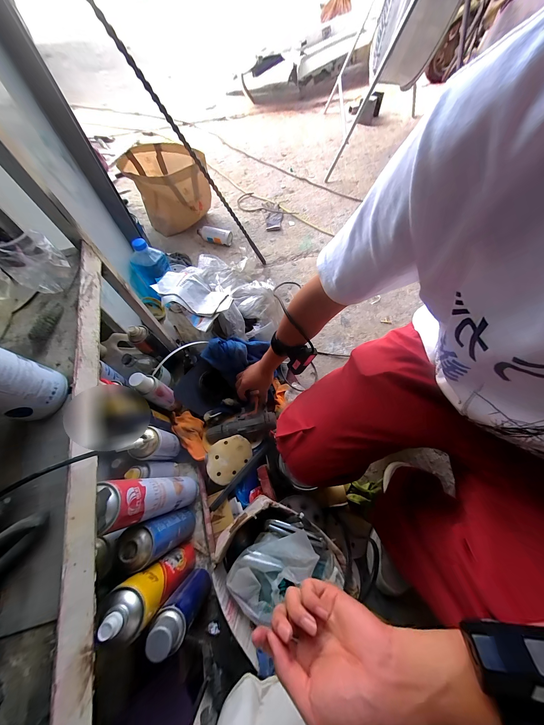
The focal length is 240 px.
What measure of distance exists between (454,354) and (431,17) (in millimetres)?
1629

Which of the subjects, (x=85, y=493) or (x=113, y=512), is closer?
(x=85, y=493)

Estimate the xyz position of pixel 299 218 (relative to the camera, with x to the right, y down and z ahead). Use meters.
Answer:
(0.142, -0.755, 1.245)

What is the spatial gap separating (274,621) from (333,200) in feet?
5.275

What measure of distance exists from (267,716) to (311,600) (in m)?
0.193

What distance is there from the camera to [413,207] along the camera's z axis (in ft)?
0.637

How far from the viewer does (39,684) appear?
0.589 feet

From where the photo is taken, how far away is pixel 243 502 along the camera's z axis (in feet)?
1.893

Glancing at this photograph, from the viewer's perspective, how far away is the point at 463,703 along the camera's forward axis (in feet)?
0.547

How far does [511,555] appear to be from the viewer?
0.280 meters

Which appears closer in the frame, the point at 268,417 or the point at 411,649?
the point at 411,649

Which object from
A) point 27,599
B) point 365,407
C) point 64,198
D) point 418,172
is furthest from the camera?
point 64,198

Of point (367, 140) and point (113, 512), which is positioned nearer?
point (113, 512)

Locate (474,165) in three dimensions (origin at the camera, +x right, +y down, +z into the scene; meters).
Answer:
(0.136, -0.133, 0.159)

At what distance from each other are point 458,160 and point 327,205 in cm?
135.2

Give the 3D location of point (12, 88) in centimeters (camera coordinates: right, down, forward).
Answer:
(-54.2, -57.2, 49.5)

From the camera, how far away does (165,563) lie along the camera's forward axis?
41.7 cm

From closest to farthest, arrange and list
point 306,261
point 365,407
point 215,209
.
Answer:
1. point 365,407
2. point 306,261
3. point 215,209

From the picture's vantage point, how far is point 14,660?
186 mm

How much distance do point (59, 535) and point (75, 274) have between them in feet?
1.133

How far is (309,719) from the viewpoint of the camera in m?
0.187

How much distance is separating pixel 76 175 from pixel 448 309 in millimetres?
868

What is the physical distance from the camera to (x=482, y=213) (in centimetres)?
17.4
